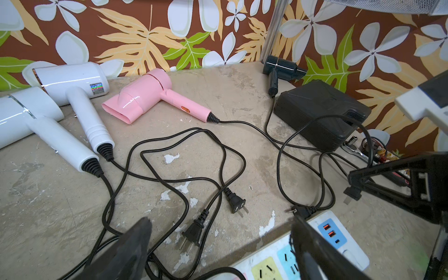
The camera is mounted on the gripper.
Question: Left/right offset of the black plug at 192,234 with respect to the end effector?
1) left 4.3 cm
2) right 4.3 cm
Answer: 1

Question: Camera view: the white power strip left or right of the gripper?
1) right
2) left
Answer: 1

Question: how much do we translate the arm in the plane at right angles to the fingers to target the illegible sticker at 97,88
1) left 29.5 cm / up 1.9 cm
2) right 29.5 cm / up 1.9 cm
Answer: 1

